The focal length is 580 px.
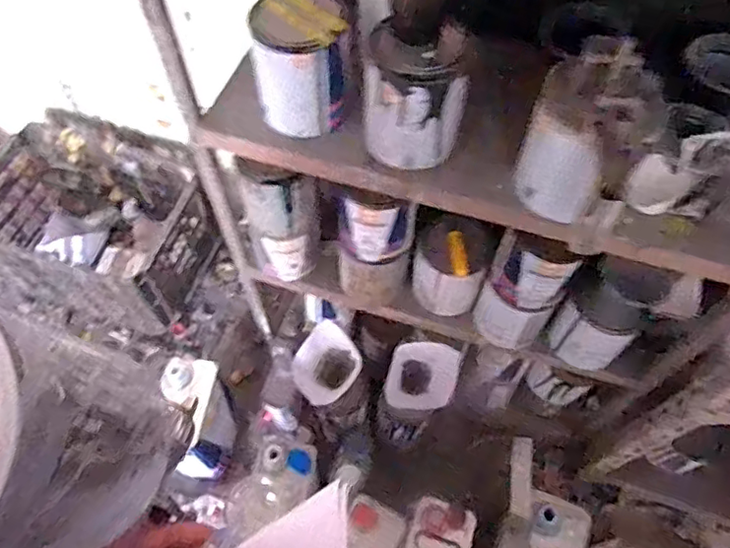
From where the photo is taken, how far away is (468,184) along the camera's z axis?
685mm

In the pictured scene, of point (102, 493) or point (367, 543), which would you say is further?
point (367, 543)

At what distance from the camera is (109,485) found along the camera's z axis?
0.205 metres

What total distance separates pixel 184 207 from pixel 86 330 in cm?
40.7

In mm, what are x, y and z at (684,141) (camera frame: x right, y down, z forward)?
(339, -141, 620)

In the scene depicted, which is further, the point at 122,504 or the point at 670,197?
the point at 670,197

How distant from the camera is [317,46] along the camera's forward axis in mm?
604

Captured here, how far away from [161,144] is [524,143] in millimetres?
1086

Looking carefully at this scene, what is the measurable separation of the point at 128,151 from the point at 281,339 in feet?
1.973

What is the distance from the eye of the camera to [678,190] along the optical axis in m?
0.625

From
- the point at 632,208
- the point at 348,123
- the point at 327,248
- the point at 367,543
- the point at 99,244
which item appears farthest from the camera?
the point at 99,244

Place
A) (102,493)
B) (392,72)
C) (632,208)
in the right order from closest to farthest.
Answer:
(102,493), (392,72), (632,208)

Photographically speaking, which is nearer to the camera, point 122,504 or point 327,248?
point 122,504

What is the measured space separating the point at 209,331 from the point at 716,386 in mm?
1125

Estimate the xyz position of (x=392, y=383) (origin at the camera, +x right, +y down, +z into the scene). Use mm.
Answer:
(46, 188, 1010)

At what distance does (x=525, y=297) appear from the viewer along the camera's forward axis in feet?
2.587

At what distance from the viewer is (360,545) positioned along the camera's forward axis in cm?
110.1

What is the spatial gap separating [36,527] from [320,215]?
2.532 ft

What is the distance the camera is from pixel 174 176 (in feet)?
4.818

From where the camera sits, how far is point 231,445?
52.56 inches

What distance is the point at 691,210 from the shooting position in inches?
24.80

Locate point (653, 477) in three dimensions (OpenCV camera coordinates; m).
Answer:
(0.592, 0.417, 1.218)

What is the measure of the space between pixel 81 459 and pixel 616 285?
30.09 inches
